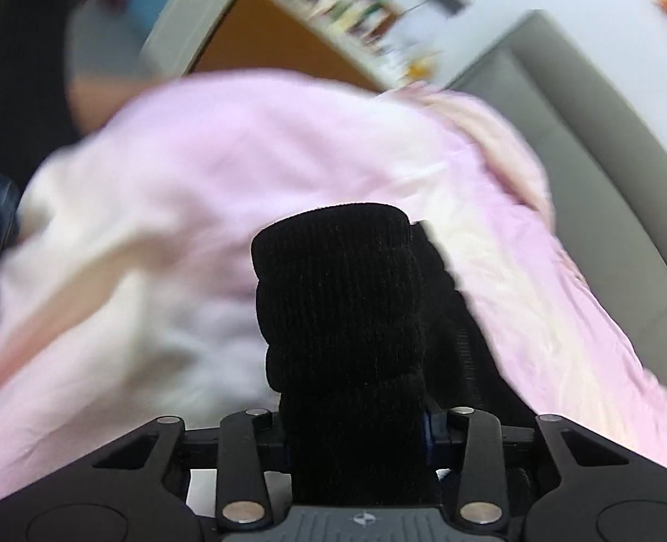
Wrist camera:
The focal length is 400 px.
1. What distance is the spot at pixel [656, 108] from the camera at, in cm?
90.9 cm
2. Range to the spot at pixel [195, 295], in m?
0.201 m
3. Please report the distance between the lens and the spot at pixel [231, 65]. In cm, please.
138.8 cm
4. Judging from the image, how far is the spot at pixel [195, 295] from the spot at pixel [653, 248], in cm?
125.0 cm
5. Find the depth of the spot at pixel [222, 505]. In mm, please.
60 mm
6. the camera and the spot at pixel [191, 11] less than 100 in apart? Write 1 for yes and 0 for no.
1
